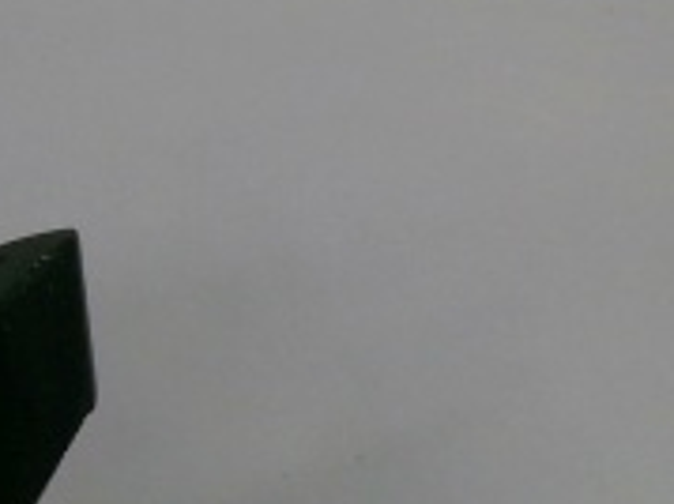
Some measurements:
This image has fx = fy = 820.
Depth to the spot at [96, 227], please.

approximately 219 mm

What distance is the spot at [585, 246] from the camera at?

approximately 245 mm

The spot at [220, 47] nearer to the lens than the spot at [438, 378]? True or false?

false

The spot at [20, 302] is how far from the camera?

approximately 81 mm

